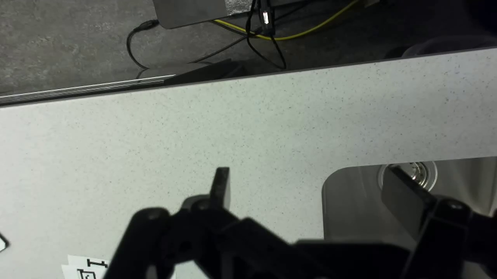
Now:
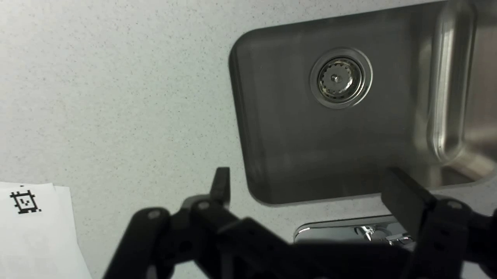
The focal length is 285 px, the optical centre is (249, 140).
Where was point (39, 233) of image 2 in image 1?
out of view
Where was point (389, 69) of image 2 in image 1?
[453, 171]
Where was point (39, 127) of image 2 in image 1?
hidden
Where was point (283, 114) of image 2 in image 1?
[350, 203]
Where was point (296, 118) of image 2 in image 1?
[362, 206]
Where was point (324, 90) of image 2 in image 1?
hidden
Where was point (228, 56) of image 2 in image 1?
[322, 185]
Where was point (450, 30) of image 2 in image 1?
out of view
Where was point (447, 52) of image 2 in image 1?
out of view
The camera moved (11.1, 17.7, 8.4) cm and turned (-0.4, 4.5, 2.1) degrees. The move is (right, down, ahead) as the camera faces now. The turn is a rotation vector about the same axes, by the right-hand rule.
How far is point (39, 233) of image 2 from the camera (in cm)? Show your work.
In image 1: out of view, so can't triangulate
Estimated depth: about 48.1 cm
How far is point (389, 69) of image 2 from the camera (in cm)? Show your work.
In image 1: (453, 171)
Lens distortion: small
With the camera's turn undone = (453, 171) rotated by (0.4, -4.5, -2.1) degrees = (422, 161)
Disparity in y = 161 - 69 = 92 px
Pixels from centre = 161 - 140 = 21 px
Depth = (focal length * move down - pixels from centre * move ahead) / disparity = (285 * 17.7 - 21 * 8.4) / 92 = (5044.5 - 176.4) / 92 = 4868.1 / 92 = 52.9 cm
